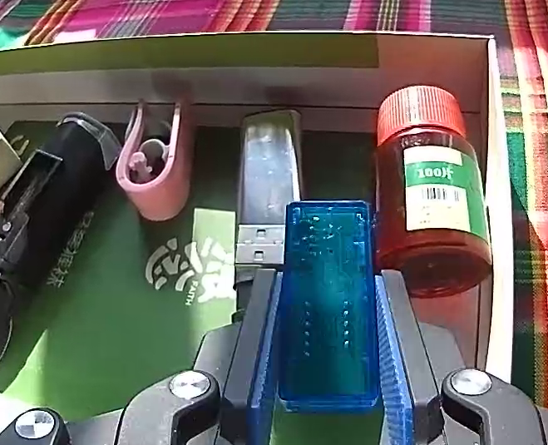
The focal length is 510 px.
Estimate the distance that separates the surface at (322,45) and the surface at (486,171). Tell me briefly. -> Around 0.067 m.
Is it the case that the surface at (486,171) lies farther from the camera than the surface at (322,45)? (Y/N) -> N
At what distance from the camera does the surface at (450,136) appear? Answer in a sentence. -> That's 0.131 m.
The surface at (429,238) vs the surface at (519,269): is the first one nearer the camera? (Y/N) -> Y
I'd like to know which is nearer the camera: the surface at (432,127) or the surface at (88,430). Answer in a sentence. -> It looks like the surface at (88,430) is nearer.
how far between the surface at (519,269) and the surface at (88,430)
Tell me briefly. -> About 0.121 m, straight-line.
Estimate the real-world distance between the surface at (429,238) and the surface at (450,136). Tell me briefly. -> Roughly 0.033 m.
